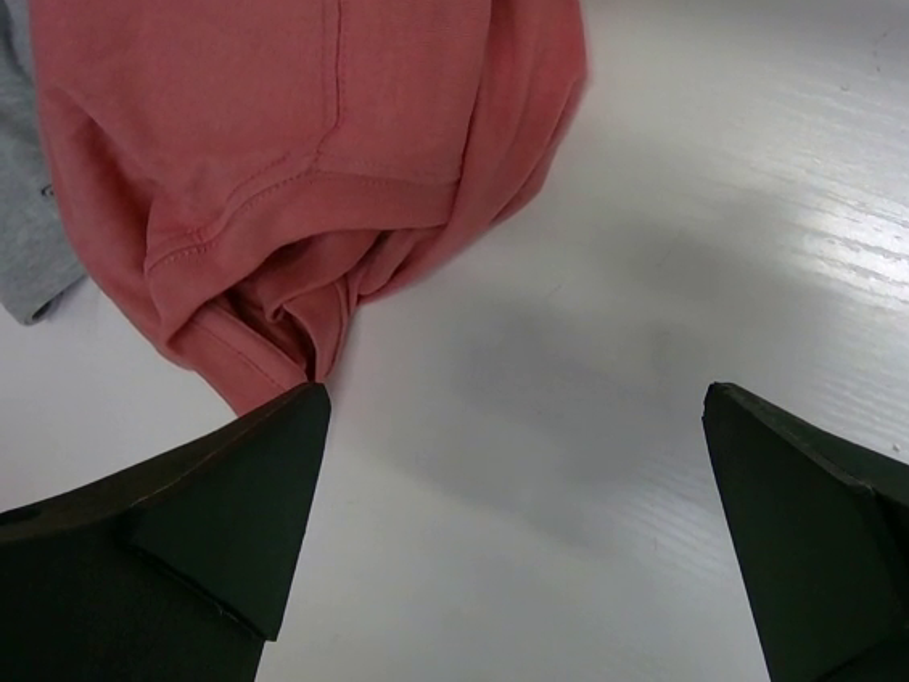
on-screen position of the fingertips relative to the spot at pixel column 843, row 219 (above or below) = below
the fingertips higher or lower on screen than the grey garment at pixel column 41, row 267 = lower
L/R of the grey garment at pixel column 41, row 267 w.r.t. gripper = left
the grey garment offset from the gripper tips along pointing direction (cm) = 12.9
